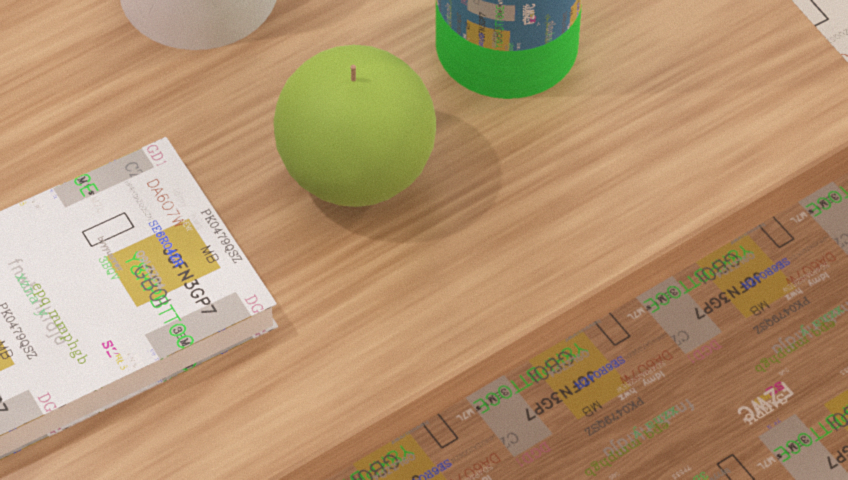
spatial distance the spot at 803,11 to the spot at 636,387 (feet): 2
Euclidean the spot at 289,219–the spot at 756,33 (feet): 1
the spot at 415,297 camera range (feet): 5
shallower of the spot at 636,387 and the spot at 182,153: spot at 182,153
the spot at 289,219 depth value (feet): 5
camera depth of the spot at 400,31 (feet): 5
